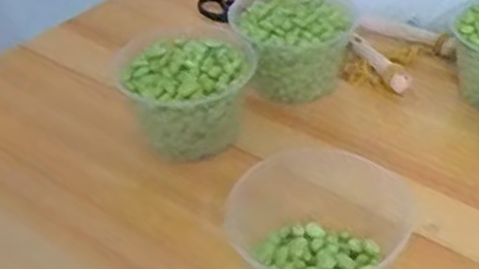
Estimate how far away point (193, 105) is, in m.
0.59
